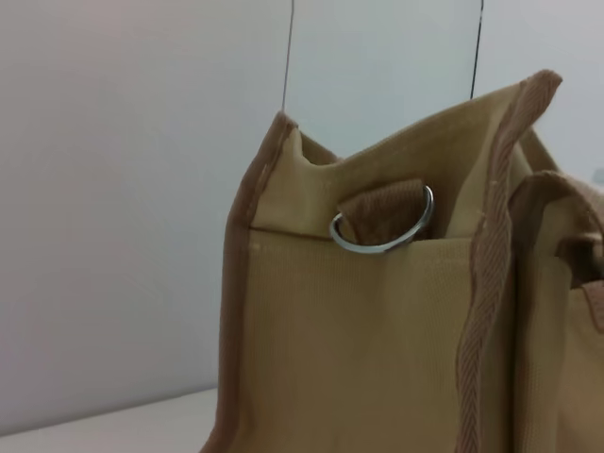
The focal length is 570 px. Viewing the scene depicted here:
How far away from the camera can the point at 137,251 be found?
489 millimetres

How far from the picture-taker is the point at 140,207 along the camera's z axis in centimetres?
48.3

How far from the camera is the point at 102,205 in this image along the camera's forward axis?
464mm

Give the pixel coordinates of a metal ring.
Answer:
[381,248]

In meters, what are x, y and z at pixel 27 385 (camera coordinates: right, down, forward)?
(-0.211, 0.124, 0.458)

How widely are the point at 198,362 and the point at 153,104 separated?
244 mm

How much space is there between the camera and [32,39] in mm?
410

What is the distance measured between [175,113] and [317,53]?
16.7 centimetres

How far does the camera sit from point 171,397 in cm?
53.3

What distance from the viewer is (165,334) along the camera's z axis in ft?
1.71

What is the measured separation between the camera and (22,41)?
40.6 centimetres

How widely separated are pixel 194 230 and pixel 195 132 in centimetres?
8.8

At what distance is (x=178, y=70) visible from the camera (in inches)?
18.92

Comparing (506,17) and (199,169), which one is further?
(506,17)

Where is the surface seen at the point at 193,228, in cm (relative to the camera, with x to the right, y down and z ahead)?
(-9.2, 0.0, 51.9)

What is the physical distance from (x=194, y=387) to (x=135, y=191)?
0.658 ft

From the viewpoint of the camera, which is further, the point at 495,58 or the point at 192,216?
the point at 495,58
